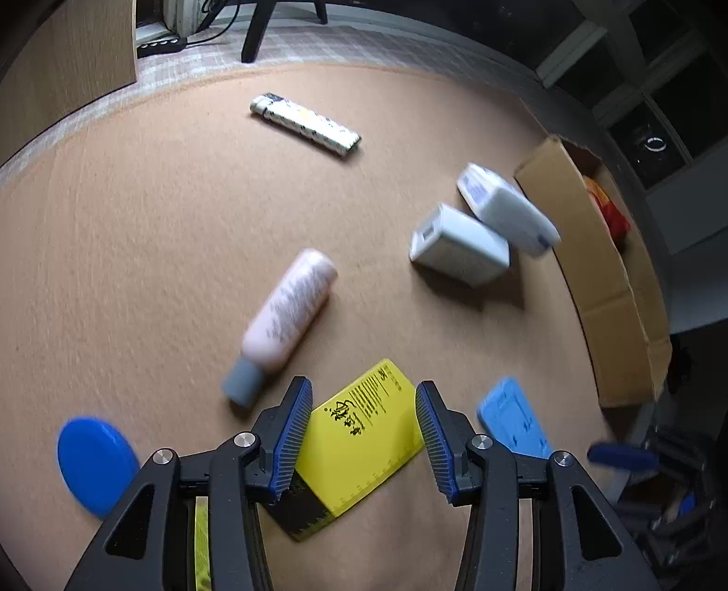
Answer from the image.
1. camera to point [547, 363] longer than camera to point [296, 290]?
yes
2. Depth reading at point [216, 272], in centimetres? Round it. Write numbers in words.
thirteen centimetres
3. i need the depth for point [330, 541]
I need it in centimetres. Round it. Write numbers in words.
ten centimetres
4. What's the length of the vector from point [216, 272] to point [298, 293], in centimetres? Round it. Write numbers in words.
five centimetres
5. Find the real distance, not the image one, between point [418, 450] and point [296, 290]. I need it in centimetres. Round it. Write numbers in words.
ten centimetres
